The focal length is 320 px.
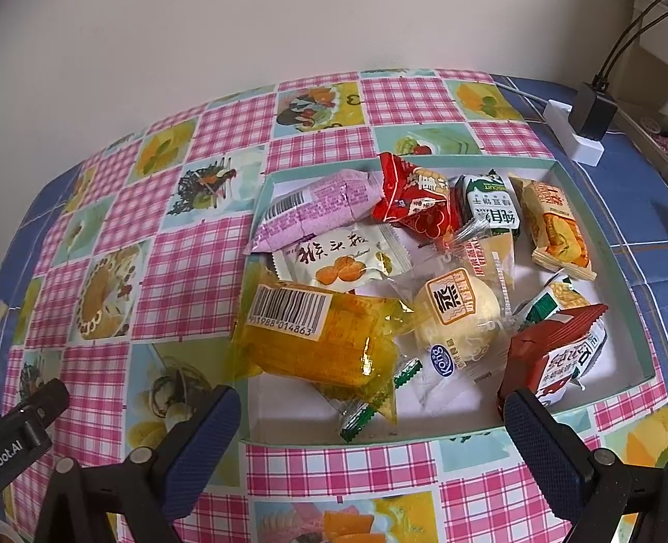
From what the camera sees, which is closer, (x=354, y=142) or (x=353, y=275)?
(x=353, y=275)

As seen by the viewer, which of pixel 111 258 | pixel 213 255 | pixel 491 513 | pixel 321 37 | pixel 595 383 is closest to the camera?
pixel 491 513

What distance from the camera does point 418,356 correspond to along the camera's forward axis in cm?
18.8

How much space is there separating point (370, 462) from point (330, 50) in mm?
532

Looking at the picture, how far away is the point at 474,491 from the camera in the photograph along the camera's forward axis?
14.8 centimetres

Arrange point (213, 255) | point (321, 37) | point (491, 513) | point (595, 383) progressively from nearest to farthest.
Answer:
point (491, 513), point (595, 383), point (213, 255), point (321, 37)

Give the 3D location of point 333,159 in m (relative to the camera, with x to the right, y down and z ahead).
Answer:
(-0.002, -0.124, 0.336)

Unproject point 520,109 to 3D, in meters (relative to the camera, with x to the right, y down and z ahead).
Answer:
(0.266, -0.250, 0.368)

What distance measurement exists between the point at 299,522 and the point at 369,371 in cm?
11.9

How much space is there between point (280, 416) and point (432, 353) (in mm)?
109

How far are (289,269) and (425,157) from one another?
165 millimetres

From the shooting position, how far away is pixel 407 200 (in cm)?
22.0

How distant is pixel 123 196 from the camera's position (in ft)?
1.27

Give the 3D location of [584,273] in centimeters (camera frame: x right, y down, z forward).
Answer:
(19.4, -0.2, 19.1)

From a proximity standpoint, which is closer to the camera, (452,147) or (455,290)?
(455,290)

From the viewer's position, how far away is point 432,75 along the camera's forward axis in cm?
41.5

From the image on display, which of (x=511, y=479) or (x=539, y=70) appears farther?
(x=539, y=70)

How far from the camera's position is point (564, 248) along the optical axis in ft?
0.61

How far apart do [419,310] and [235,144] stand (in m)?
0.34

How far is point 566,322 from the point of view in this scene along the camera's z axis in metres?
0.13

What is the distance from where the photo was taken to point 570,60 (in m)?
0.38

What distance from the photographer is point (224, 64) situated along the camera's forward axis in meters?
0.42

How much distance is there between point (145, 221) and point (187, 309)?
16.1cm
